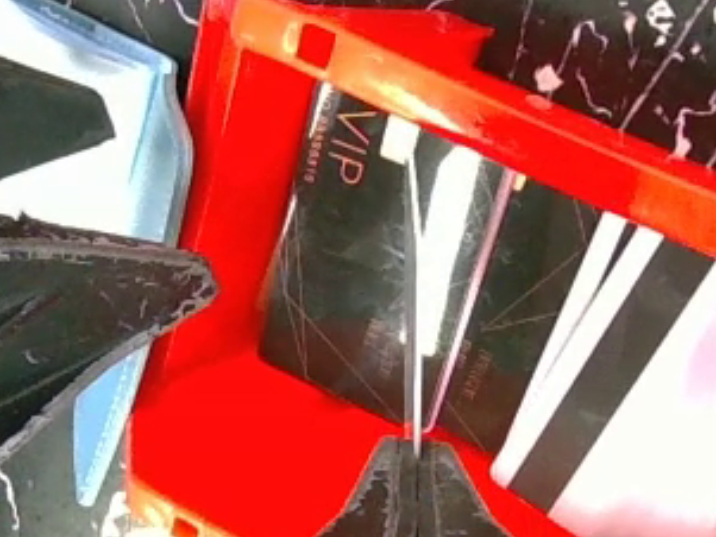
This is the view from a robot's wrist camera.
Operator: Of the surface at (x=191, y=466) and the surface at (x=55, y=36), which one is farther from the camera? Use a full sentence.
Robot: Between the surface at (x=55, y=36) and the surface at (x=191, y=466), the greater distance from the camera belongs to the surface at (x=55, y=36).
Operator: Of the surface at (x=243, y=343) and the surface at (x=488, y=212), which one is farther from the camera? Use a full sentence.
Robot: Between the surface at (x=488, y=212) and the surface at (x=243, y=343), the greater distance from the camera belongs to the surface at (x=243, y=343).
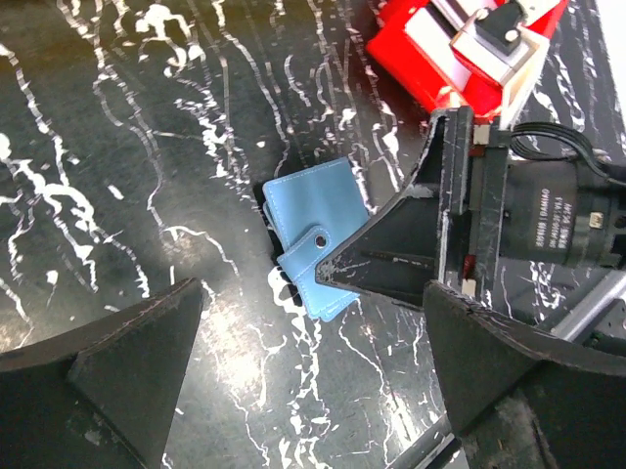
Operator: Of the surface at (x=441, y=334) and the surface at (x=293, y=332), which one is farther from the camera? Use a full sentence.
Robot: Between the surface at (x=293, y=332) and the surface at (x=441, y=334), the greater distance from the camera belongs to the surface at (x=293, y=332).
Operator: Of the surface at (x=221, y=108) and the surface at (x=434, y=62), which one is farther from the camera? Use a full sentence.
Robot: Between the surface at (x=434, y=62) and the surface at (x=221, y=108), the greater distance from the camera belongs to the surface at (x=434, y=62).
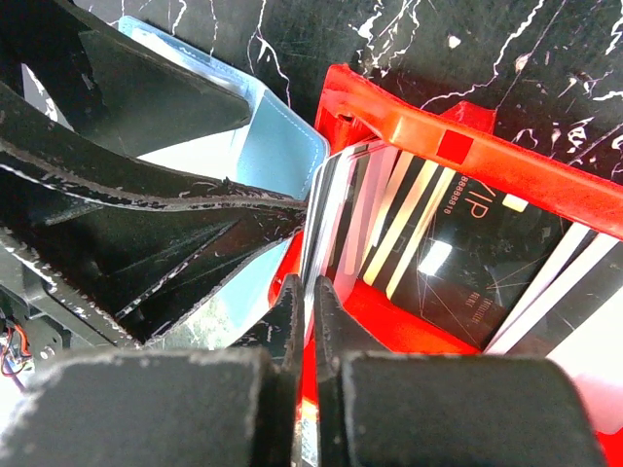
Operator: Of the surface at (x=470, y=65) and the surface at (x=471, y=336), which one is farther from the camera? Use a full sentence.
Robot: Between the surface at (x=471, y=336) and the surface at (x=470, y=65), the greater distance from the camera belongs to the surface at (x=471, y=336).
Operator: Of the surface at (x=551, y=244) and the surface at (x=396, y=128), which one is farther from the camera? Use a full sentence.
Robot: Between the surface at (x=396, y=128) and the surface at (x=551, y=244), the greater distance from the camera belongs to the surface at (x=551, y=244).
